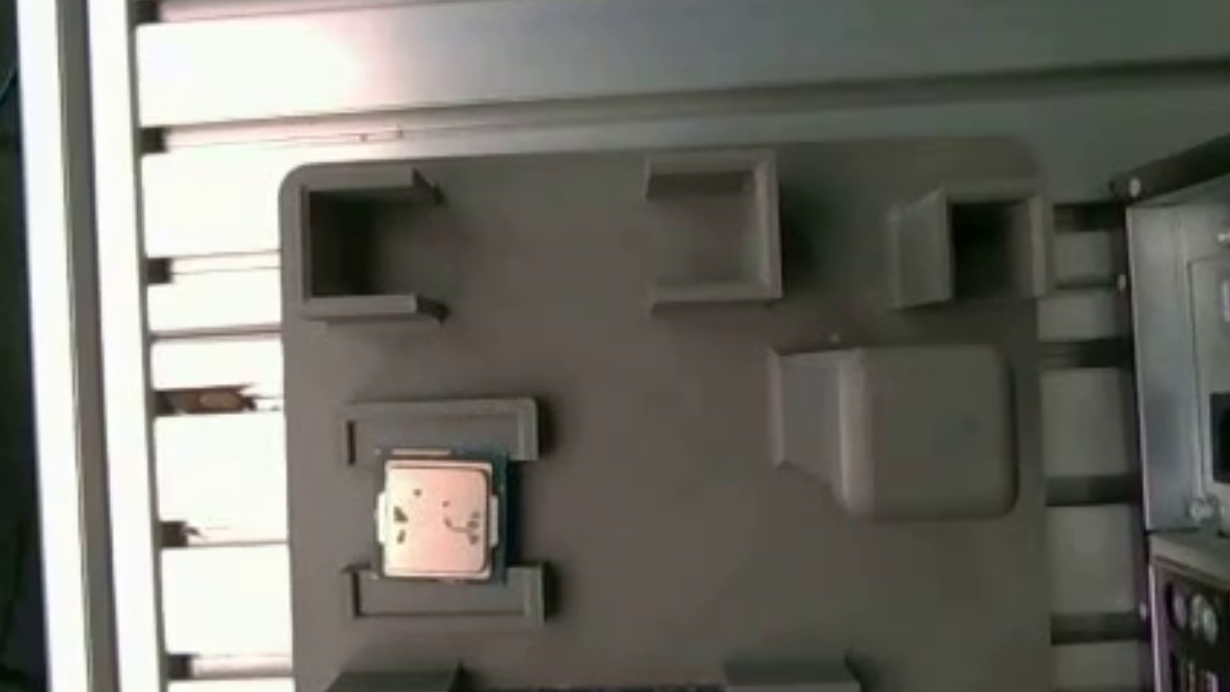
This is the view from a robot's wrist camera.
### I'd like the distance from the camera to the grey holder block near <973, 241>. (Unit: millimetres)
About 318 mm.

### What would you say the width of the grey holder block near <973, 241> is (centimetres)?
About 4.2 cm.

